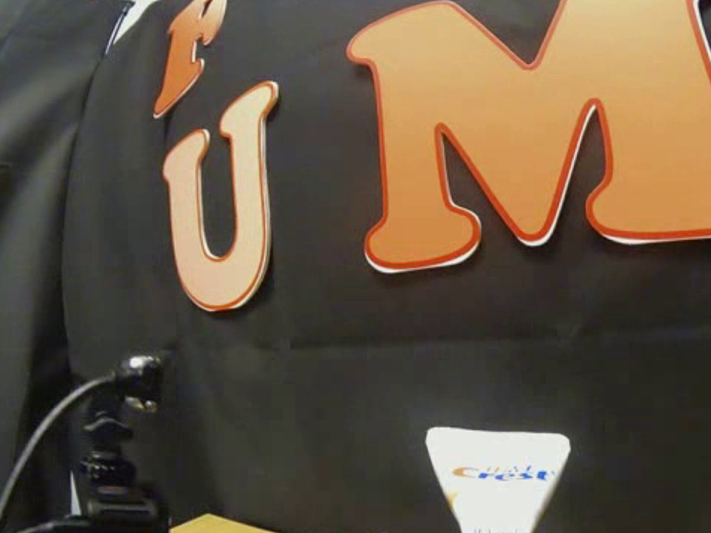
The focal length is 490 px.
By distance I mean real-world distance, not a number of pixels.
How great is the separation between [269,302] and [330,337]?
101 millimetres

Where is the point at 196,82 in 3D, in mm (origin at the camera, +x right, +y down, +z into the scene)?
(-278, -340, 698)

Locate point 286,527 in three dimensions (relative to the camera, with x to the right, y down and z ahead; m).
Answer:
(-0.117, 0.388, 0.556)

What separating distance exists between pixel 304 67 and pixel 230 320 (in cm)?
36.0

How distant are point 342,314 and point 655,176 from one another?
0.322 metres

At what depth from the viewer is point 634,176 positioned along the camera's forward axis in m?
0.304

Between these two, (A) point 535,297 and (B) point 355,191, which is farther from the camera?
(B) point 355,191

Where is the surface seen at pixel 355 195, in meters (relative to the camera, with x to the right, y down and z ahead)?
(-0.002, -0.079, 0.468)

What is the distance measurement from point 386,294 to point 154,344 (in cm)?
47.9

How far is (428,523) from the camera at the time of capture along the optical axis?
42.1cm

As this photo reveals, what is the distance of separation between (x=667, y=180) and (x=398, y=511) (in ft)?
1.453

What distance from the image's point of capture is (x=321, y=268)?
1.625 feet

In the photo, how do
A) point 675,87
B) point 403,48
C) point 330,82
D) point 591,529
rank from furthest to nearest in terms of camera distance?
1. point 330,82
2. point 403,48
3. point 591,529
4. point 675,87

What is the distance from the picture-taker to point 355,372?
18.50 inches

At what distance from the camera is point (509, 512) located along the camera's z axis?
0.122m

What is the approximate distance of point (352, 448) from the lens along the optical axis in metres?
0.476

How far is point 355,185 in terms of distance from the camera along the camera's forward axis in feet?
1.536

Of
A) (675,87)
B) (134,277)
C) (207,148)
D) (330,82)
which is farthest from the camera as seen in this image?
(134,277)

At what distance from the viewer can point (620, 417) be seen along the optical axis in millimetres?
311

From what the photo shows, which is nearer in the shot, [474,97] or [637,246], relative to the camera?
[637,246]

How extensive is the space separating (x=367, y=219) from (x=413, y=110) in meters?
0.125

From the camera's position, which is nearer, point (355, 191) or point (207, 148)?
point (355, 191)

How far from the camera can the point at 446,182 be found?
0.404 metres
